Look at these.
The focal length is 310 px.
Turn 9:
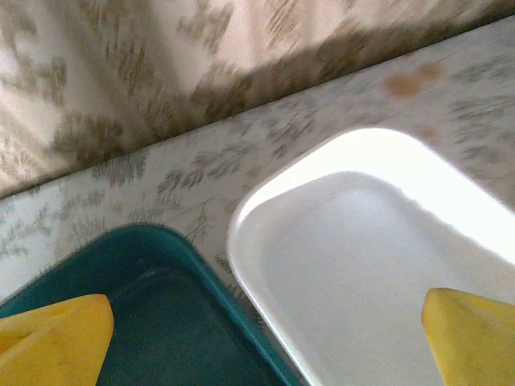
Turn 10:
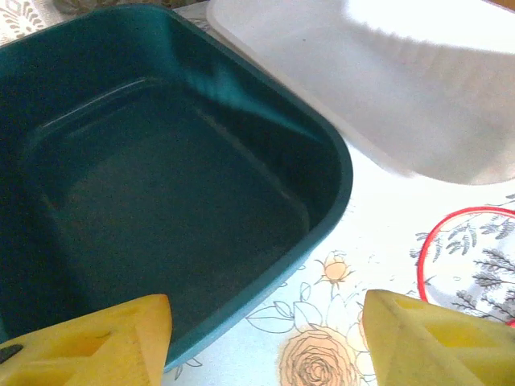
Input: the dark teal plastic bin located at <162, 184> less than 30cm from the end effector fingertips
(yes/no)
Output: yes
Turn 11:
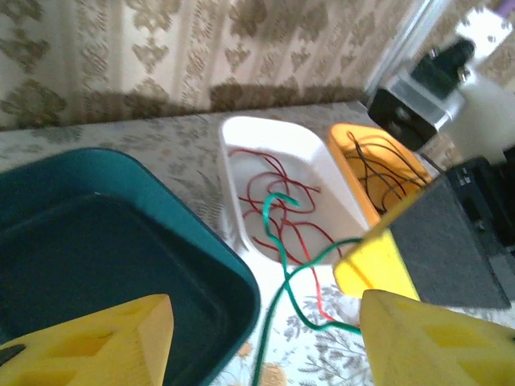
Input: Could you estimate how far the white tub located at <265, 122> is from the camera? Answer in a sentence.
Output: The white tub located at <265, 122> has a depth from the camera of 45.7cm.
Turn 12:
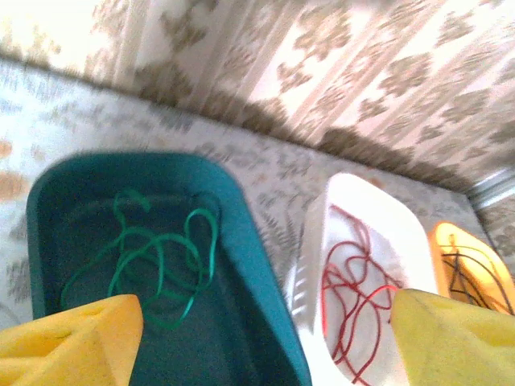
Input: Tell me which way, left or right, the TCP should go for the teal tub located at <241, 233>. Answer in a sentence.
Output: Aligning the TCP with the teal tub located at <241, 233> requires a shift to the left.
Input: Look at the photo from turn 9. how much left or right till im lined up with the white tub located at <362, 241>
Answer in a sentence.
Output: Lining my fingers up with the white tub located at <362, 241> takes a sideways move of 8.2cm right.
